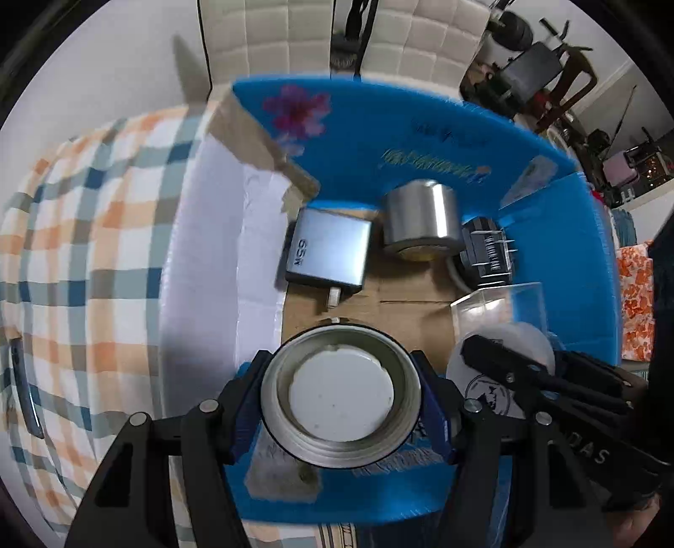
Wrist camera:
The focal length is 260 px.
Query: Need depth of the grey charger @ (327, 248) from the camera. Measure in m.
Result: 0.187m
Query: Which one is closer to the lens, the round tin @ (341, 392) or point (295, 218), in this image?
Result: the round tin @ (341, 392)
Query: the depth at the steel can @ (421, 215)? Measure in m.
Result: 0.175m
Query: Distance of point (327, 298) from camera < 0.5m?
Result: yes
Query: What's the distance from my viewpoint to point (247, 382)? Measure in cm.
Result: 8.8cm
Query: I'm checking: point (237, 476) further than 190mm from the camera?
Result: no
